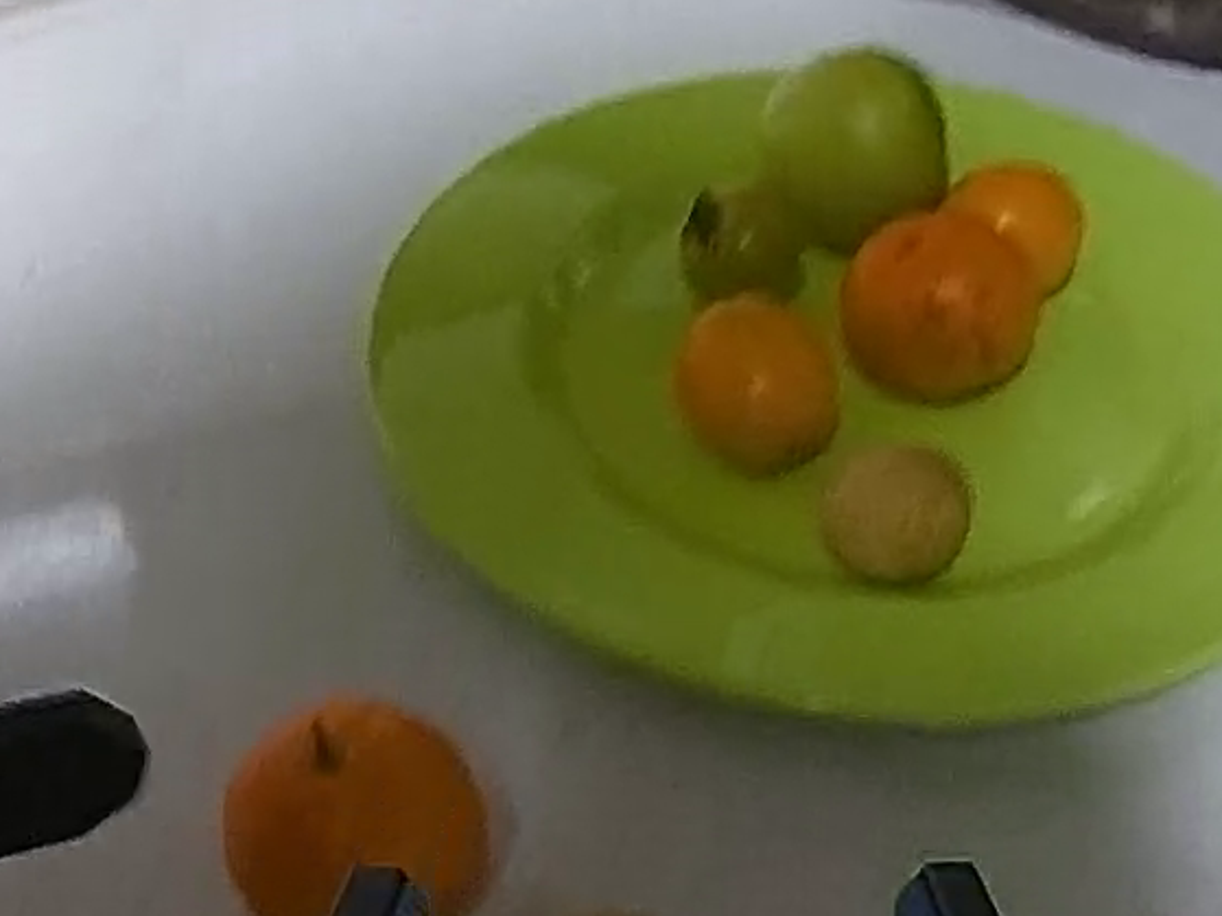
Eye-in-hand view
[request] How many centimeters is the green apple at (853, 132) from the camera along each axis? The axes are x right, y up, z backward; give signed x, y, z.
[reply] (4.5, 9.4, -30.3)
